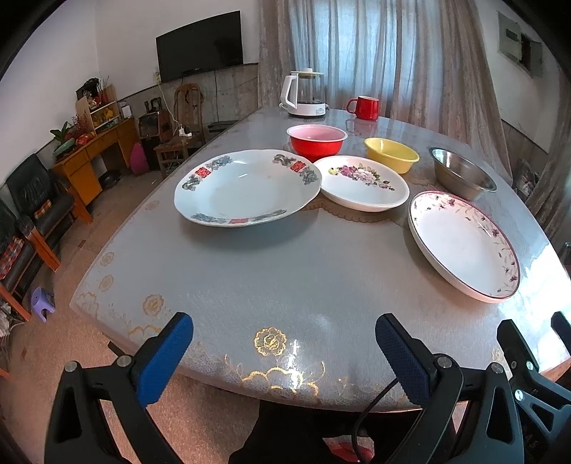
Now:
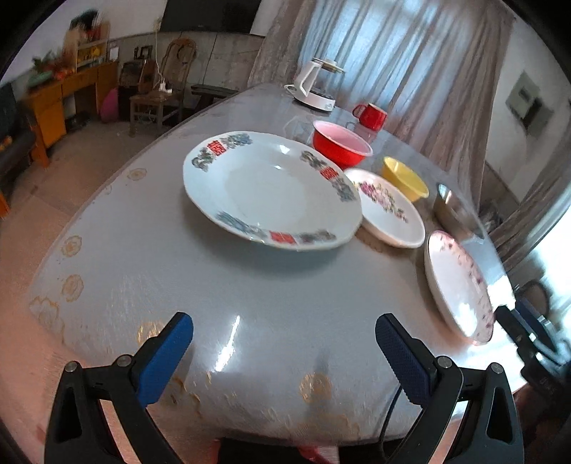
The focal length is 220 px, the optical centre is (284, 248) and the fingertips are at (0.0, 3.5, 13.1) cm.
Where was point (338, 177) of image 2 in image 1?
[305, 166]
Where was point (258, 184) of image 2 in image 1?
[238, 191]
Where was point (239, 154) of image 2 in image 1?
[222, 173]
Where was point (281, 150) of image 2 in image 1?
[257, 159]
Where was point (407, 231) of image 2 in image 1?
[389, 197]
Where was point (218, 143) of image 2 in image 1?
[204, 168]
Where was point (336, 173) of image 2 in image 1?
[304, 164]
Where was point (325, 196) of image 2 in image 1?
[293, 185]
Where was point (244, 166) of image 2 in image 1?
[228, 181]
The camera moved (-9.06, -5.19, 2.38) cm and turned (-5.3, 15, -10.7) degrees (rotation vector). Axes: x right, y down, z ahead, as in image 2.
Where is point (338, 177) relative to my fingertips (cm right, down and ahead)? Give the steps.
Same point in image 1: (305, 166)
Lens distortion: small
Corrected for the turn = (305, 166) rotated by (5.3, -15, 10.7) degrees = (265, 142)
Parallax in x = 265 − 338 = -73 px
Pixels from centre = 265 − 284 = -19 px
Depth = (focal length × move right − pixels from centre × move ahead) ÷ parallax = (220 × (-9.06) − (-19) × 2.38) ÷ (-73) = (-1993.2 − (-45.22)) ÷ (-73) = -1947.98 ÷ (-73) = 26.7 cm
Right of the camera ≈ 7.0 cm
Down from the camera ≈ -9.2 cm
From the fingertips = (right, down, depth) − fingertips = (7.0, -9.2, 26.7) − (0.0, 3.5, 13.1) = (7.0, -12.7, 13.6) cm
If I closed now, would that point be between the fingertips? no
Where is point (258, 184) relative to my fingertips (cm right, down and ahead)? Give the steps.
Same point in image 1: (238, 191)
Lens distortion: small
Corrected for the turn = (238, 191) rotated by (5.3, -15, 10.7) degrees = (186, 148)
Parallax in x = 186 − 258 = -72 px
Pixels from centre = 186 − 284 = -98 px
Depth = (focal length × move right − pixels from centre × move ahead) ÷ parallax = (220 × (-9.06) − (-98) × 2.38) ÷ (-72) = (-1993.2 − (-233.24)) ÷ (-72) = -1759.96 ÷ (-72) = 24.4 cm
Right of the camera ≈ -2.9 cm
Down from the camera ≈ -7.4 cm
From the fingertips = (right, down, depth) − fingertips = (-2.9, -7.4, 24.4) − (0.0, 3.5, 13.1) = (-2.9, -10.9, 11.3) cm
If I closed now, would that point be between the fingertips? no
